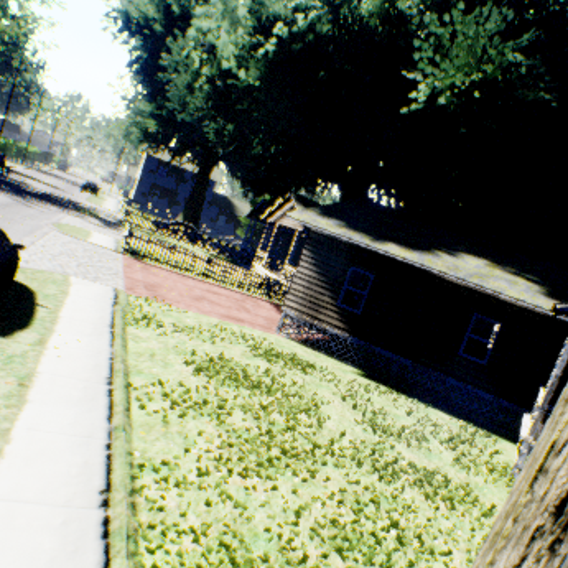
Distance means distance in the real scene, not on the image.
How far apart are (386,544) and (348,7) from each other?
22100 millimetres

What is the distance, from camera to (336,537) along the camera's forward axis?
704 cm

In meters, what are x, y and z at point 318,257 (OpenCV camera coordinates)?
(1.47, -0.95, 20.69)

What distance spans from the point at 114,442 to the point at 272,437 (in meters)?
3.16

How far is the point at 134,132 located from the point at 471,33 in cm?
6017

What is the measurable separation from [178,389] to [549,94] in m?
19.0

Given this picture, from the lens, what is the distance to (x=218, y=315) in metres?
20.9

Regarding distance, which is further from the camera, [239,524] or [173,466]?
[173,466]

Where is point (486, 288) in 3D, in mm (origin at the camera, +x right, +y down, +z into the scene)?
(6688, 179, 16509)

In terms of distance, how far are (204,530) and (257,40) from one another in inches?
876

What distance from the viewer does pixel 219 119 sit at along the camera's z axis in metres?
27.8

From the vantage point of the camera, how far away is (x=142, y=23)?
5392 cm

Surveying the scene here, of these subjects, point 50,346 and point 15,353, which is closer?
point 15,353

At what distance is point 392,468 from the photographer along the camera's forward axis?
33.7 ft

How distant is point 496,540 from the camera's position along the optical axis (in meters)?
2.20

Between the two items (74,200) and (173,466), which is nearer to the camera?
(173,466)

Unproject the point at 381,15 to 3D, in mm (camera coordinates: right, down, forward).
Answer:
(4466, -11710, 23966)

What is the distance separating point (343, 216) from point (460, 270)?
5739 millimetres

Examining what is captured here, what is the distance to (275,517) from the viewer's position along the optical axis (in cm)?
705

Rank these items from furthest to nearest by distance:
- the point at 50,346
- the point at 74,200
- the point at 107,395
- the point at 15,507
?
the point at 74,200 > the point at 50,346 > the point at 107,395 > the point at 15,507

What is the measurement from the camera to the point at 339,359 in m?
20.0

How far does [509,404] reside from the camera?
16830 millimetres

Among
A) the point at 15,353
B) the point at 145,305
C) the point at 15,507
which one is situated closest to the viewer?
the point at 15,507
